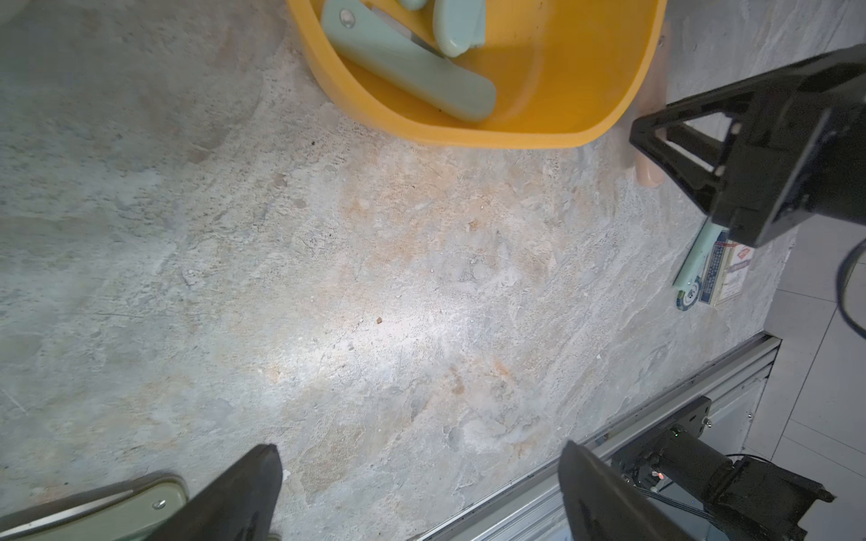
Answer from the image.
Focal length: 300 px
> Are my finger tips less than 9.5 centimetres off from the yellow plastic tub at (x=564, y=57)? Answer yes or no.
No.
